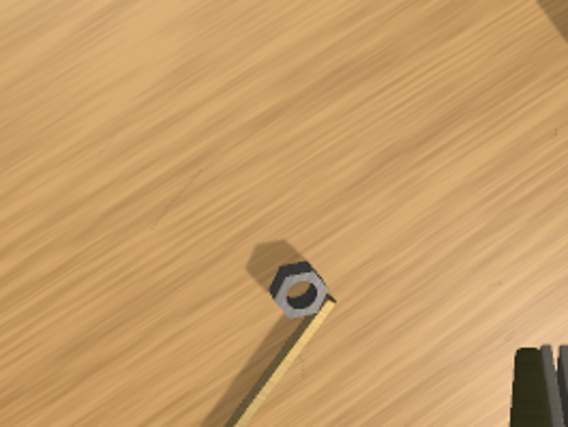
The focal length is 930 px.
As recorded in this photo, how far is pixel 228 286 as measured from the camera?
0.19 m

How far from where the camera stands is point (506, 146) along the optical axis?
189 mm

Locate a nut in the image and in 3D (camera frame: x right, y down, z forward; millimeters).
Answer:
(303, 301), at (4, 18, 189)

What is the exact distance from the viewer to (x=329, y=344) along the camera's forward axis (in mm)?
198

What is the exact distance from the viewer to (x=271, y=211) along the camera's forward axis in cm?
18.2

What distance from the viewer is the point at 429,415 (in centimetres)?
21.4

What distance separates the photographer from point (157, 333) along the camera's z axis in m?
0.19

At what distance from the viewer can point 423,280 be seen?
0.20 m
